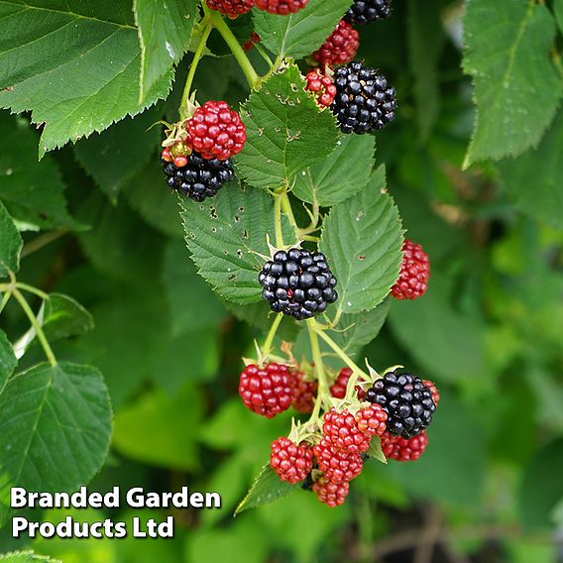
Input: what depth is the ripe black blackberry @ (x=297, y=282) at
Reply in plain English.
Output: The estimated depth of the ripe black blackberry @ (x=297, y=282) from the camera is 0.311 meters.
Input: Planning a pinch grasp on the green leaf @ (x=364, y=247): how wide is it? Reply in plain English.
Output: The breadth of the green leaf @ (x=364, y=247) is about 0.024 meters.
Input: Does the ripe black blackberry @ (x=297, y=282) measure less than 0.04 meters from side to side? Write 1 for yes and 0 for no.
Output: 1
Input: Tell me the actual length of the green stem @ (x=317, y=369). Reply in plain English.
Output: End to end, the green stem @ (x=317, y=369) spans about 0.030 meters.
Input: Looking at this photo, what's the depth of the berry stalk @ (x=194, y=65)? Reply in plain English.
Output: Measured from the camera, the berry stalk @ (x=194, y=65) is 0.318 meters away.
